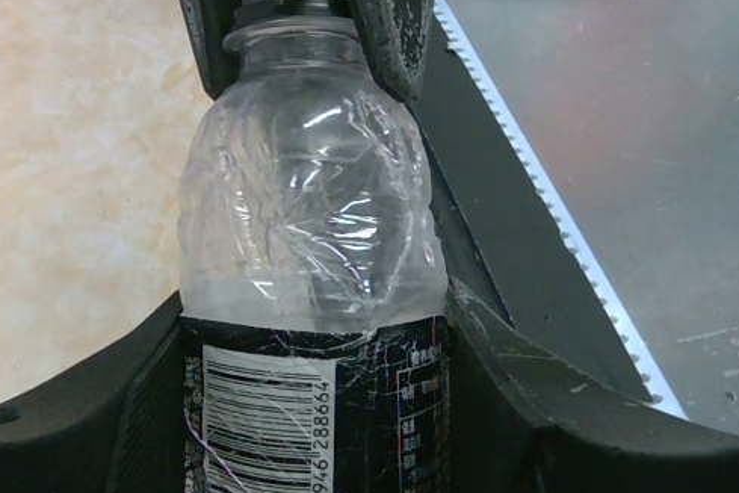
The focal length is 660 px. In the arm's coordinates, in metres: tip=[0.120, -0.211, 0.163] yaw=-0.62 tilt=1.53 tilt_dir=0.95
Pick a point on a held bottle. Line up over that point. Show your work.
Held bottle: at (309, 195)
Going straight down, the gripper lands at: (325, 295)
Offset right in the image ≈ -0.006 m
Offset up in the image ≈ -0.007 m, after correcting for the viewing angle (in raw pixels, the point is above the landing spot)
Image right, in the arm's axes = (cos(yaw), sin(yaw)) = (cos(-0.62), sin(-0.62)) = (0.814, -0.581)
Image up, in the arm's axes = (-sin(yaw), cos(yaw)) = (0.581, 0.814)
Move = offset right × image right + offset up × image up = -0.006 × (0.814, -0.581) + (-0.007) × (0.581, 0.814) = (-0.009, -0.002) m
Target = tip + move = (0.120, -0.211) + (-0.009, -0.002) = (0.111, -0.213) m
Distance to move = √((-0.009)² + (-0.002)²) = 0.009 m
Lined up before moving (within 0.02 m)? 0.009 < 0.02, so yes
